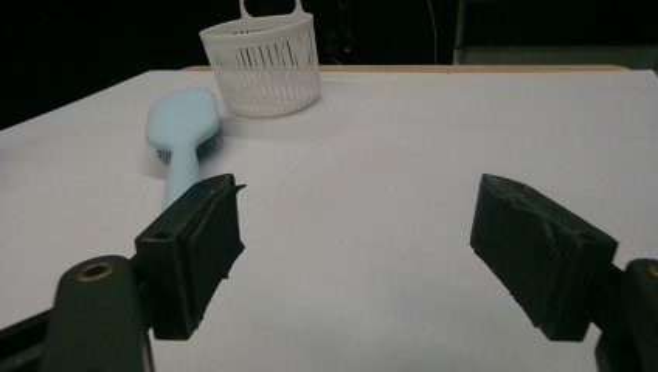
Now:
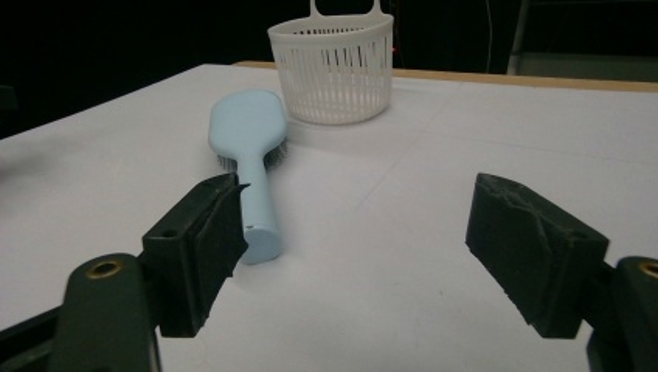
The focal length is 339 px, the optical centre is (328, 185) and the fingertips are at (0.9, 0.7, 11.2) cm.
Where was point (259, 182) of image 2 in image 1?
[190, 170]
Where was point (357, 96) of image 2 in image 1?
[290, 91]
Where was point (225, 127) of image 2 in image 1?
[162, 123]
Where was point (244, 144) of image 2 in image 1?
[178, 137]
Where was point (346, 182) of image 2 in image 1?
[274, 164]
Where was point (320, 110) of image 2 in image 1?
[255, 105]
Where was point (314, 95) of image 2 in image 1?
[251, 92]
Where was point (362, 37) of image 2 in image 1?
[286, 34]
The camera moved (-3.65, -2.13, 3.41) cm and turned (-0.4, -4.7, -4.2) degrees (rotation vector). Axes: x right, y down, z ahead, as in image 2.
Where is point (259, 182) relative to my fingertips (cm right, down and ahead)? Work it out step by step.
Same point in image 1: (190, 170)
Lens distortion: small
Without the rotation = (190, 170) rotated by (0.4, 4.7, 4.2) degrees = (223, 159)
Shift in x = 223 - 259 = -36 px
Pixels from centre = 223 - 328 = -105 px
Depth = (focal length * move right - pixels from centre * move ahead) / shift = (339 * (-3.65) - (-105) * 3.41) / (-36) = (-1237.35 - (-358.05)) / (-36) = -879.3 / (-36) = 24.4 cm
Right of the camera = (x - centre x) * depth / focal length = (259 - 328) * 24.4 / 339 = -5.0 cm
Down from the camera = (y - centre y) * depth / focal length = (182 - 185) * 24.4 / 339 = -0.2 cm
Offset = (right, down, depth) - fingertips = (-5.0, -0.2, 24.4) - (0.9, 0.7, 11.2) = (-5.9, -0.9, 13.2) cm
Between the fingers? no
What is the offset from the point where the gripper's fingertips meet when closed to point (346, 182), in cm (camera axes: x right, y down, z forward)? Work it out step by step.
Same point in image 1: (274, 164)
Lens distortion: small
Without the rotation = (274, 164) rotated by (0.4, 4.7, 4.2) degrees = (304, 159)
Shift in x = 304 - 346 = -42 px
Pixels from centre = 304 - 328 = -24 px
Depth = (focal length * move right - pixels from centre * move ahead) / shift = (339 * (-3.65) - (-24) * 3.41) / (-42) = (-1237.35 - (-81.84)) / (-42) = -1155.51 / (-42) = 27.5 cm
Right of the camera = (x - centre x) * depth / focal length = (346 - 328) * 27.5 / 339 = 1.5 cm
Down from the camera = (y - centre y) * depth / focal length = (182 - 185) * 27.5 / 339 = -0.2 cm
Offset = (right, down, depth) - fingertips = (1.5, -0.2, 27.5) - (0.9, 0.7, 11.2) = (0.6, -0.9, 16.3) cm
Between the fingers? no
